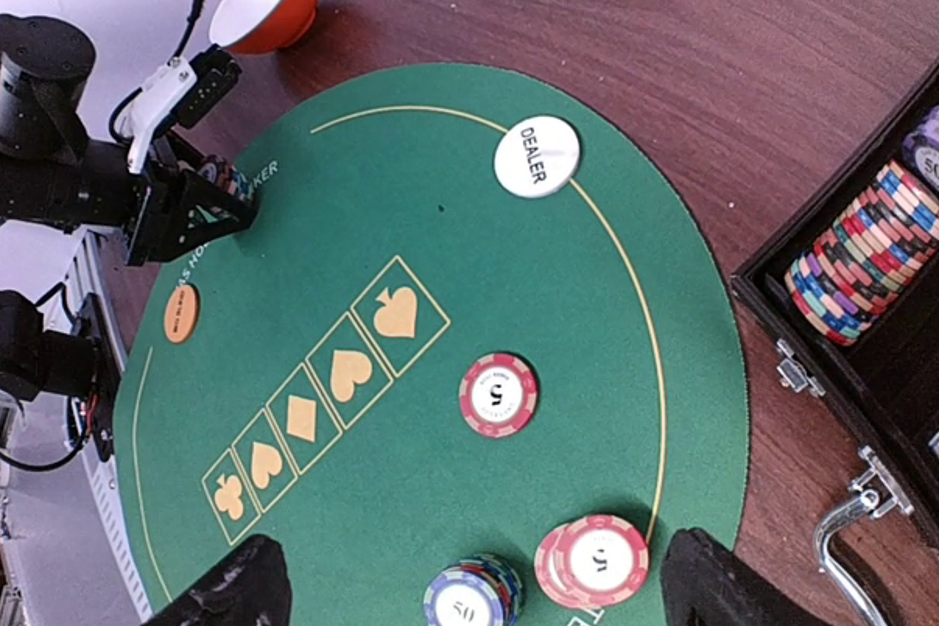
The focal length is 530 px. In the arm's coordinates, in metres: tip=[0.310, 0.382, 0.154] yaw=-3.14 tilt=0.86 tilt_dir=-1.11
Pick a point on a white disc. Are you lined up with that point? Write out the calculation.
White disc: pixel (538, 156)
Spot straight below the gripper: (622, 504)
Gap right in the image: about -0.026 m
Gap up in the image: about 0.172 m
Image right, in the arm's axes = (cos(yaw), sin(yaw)) = (cos(-3.14), sin(-3.14)) = (-1.000, -0.002)
Image up, in the arm's axes = (-sin(yaw), cos(yaw)) = (0.002, -1.000)
Move = gap right * image right + gap up * image up = -0.026 * (-1.000, -0.002) + 0.172 * (0.002, -1.000) = (0.026, -0.172) m
Target = tip + move = (0.310, 0.382) + (0.026, -0.172) = (0.336, 0.210) m
Distance to move = sqrt(0.026^2 + (-0.172)^2) = 0.174 m
Lined up (within 0.02 m)? 0.174 >= 0.02, so no
